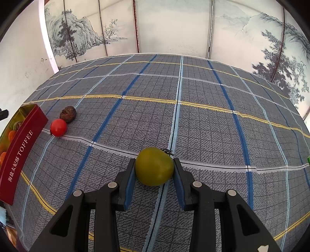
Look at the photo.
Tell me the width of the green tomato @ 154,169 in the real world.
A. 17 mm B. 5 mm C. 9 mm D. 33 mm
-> D
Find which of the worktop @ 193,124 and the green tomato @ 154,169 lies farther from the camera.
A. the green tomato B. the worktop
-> B
